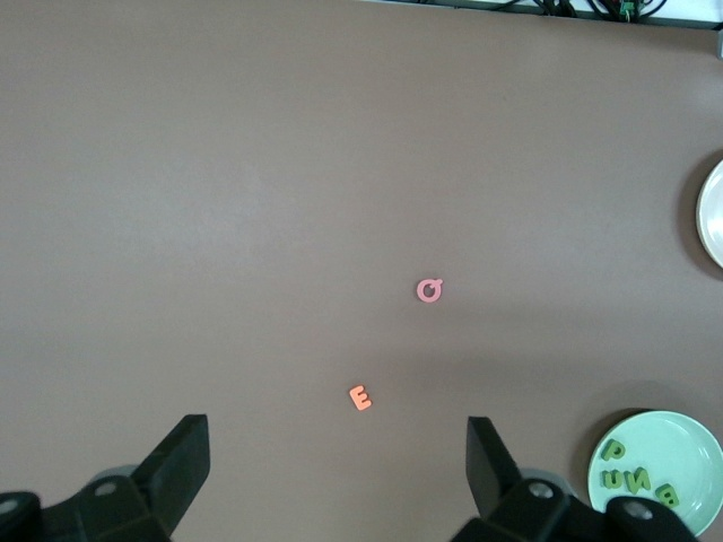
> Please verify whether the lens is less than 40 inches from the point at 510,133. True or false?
True.
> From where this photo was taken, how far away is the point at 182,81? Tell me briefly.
Roughly 23.4 inches from the viewpoint.
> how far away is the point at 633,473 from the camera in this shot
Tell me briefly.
I'd estimate 24.7 inches.
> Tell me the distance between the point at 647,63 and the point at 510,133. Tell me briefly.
approx 8.7 inches
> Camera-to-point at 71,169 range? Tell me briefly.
Approximately 23.4 inches.
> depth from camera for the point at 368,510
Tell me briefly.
It's about 24.6 inches away.
